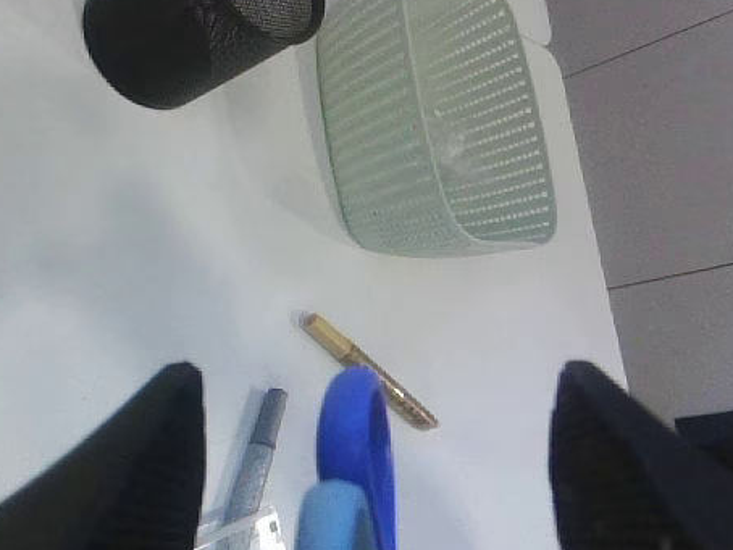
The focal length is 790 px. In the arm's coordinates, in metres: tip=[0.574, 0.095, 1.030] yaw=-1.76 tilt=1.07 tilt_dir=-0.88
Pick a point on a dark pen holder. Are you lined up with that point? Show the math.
Dark pen holder: at (168, 36)
Where the gripper would land, going straight down: left of the picture
Gap right in the picture ≈ 0.092 m
Gap up in the picture ≈ 0.207 m
Picture right, in the arm's axes = (cos(yaw), sin(yaw)) = (cos(-1.76), sin(-1.76)) = (-0.188, -0.982)
Picture up, in the arm's axes = (-sin(yaw), cos(yaw)) = (0.982, -0.188)
Move = gap right * picture right + gap up * picture up = 0.092 * (-0.188, -0.982) + 0.207 * (0.982, -0.188) = (0.186, -0.129) m
Goal = tip + move = (0.574, 0.095) + (0.186, -0.129) = (0.760, -0.034) m
Distance to move = sqrt(0.186^2 + (-0.129)^2) = 0.226 m
Lined up (within 0.02 m)? 0.226 >= 0.02, so no
